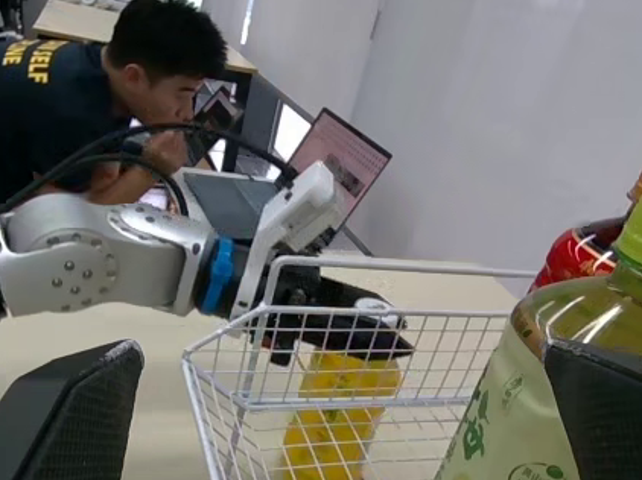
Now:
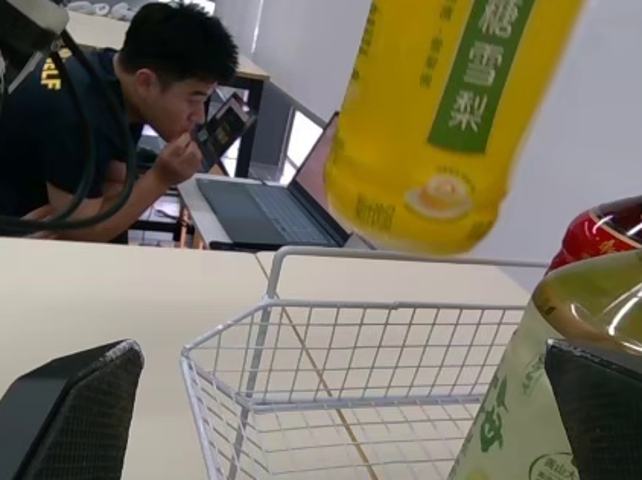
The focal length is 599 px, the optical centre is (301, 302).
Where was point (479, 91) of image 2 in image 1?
moved
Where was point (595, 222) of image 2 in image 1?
[577, 242]
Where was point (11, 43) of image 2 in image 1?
moved
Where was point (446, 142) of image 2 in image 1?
moved
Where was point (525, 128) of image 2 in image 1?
moved
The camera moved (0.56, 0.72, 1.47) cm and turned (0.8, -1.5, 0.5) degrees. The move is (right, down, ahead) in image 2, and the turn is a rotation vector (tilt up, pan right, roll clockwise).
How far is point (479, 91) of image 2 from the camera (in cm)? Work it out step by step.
In image 1: it moved, so can't triangulate
Estimated depth ≈ 15.9 cm
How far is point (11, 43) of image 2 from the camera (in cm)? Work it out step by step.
In image 1: it moved, so can't triangulate
Estimated depth ≈ 25.7 cm
